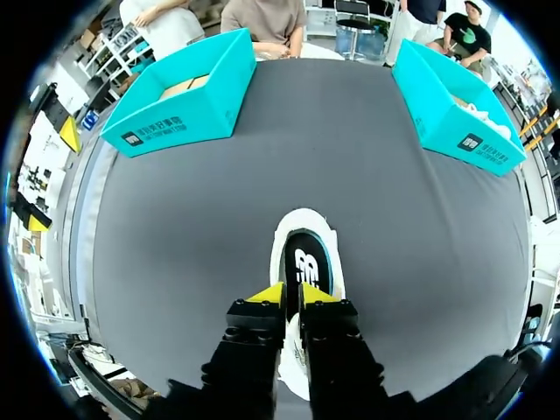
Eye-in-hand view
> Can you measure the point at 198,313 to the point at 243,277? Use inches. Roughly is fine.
5 inches
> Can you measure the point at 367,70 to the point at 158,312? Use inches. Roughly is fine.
31 inches
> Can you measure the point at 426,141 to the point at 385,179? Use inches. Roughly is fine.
6 inches
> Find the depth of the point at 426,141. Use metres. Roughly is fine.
0.28 metres
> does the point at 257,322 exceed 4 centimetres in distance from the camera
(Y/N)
Y
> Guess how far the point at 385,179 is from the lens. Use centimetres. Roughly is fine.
29 centimetres
